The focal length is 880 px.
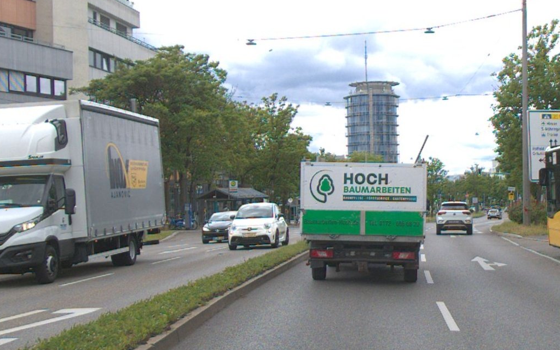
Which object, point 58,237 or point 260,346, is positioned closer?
point 260,346

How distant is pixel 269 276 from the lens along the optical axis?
15.9 metres

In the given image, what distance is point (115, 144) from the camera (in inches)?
851

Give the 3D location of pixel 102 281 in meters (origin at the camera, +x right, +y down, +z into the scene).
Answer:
(-3.55, 2.04, 18.06)

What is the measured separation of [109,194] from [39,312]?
8.25 metres

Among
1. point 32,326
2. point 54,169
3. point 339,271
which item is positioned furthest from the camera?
point 54,169

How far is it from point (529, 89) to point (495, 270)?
25.7 metres

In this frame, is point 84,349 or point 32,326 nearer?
point 84,349

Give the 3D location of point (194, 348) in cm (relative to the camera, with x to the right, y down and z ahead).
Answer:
(-86, 167, 898)

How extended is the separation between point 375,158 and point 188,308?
522 cm

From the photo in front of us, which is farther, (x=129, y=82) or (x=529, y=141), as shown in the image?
(x=129, y=82)

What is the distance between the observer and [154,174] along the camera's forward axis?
81.1 feet

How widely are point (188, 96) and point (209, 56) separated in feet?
21.7

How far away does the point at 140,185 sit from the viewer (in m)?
23.4

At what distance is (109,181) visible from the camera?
68.8 ft

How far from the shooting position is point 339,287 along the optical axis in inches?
606

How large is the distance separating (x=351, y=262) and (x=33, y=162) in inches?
303

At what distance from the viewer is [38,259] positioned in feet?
58.5

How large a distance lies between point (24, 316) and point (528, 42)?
37.0m

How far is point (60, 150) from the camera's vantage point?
750 inches

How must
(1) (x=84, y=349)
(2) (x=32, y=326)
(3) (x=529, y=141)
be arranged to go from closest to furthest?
1. (1) (x=84, y=349)
2. (2) (x=32, y=326)
3. (3) (x=529, y=141)

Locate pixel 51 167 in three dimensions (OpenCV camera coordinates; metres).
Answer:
(-4.76, -0.14, 18.99)

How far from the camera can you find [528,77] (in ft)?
145
